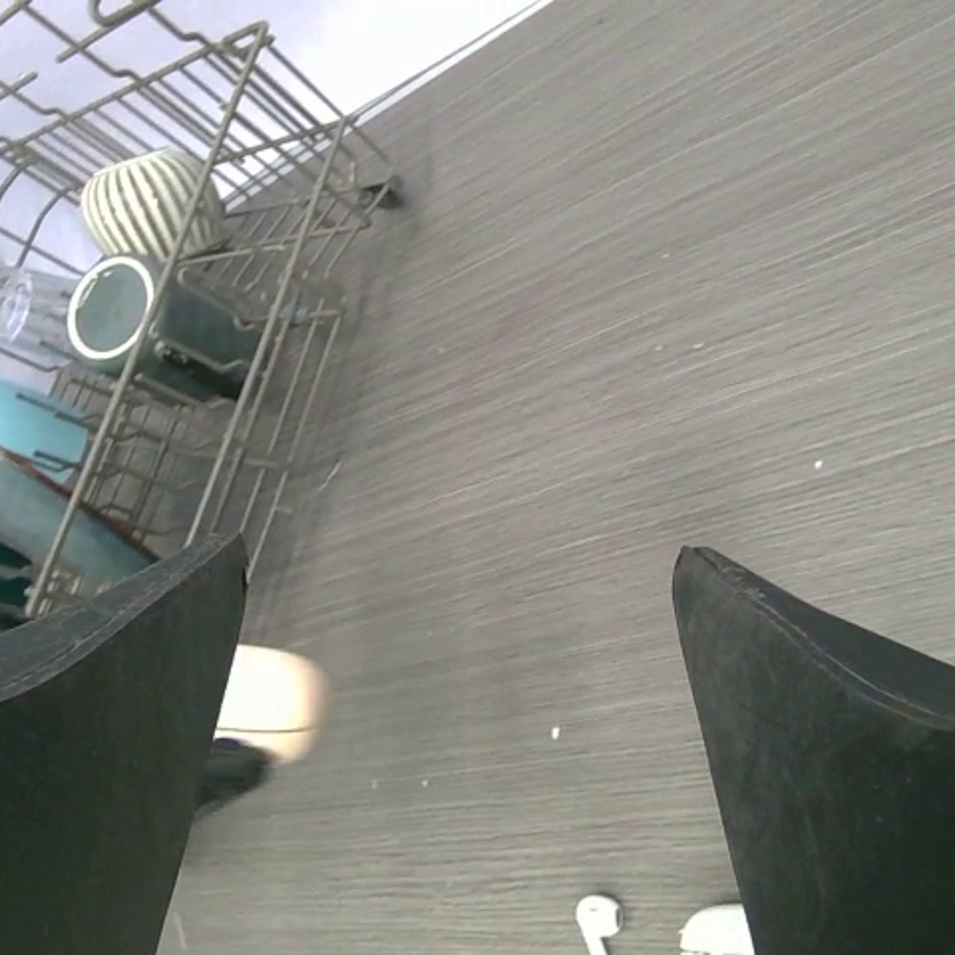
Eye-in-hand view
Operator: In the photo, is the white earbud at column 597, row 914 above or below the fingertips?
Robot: In the photo, the white earbud at column 597, row 914 is below the fingertips.
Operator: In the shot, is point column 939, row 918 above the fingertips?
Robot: No.
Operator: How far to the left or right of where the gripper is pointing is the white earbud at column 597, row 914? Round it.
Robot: Probably 6 cm right.
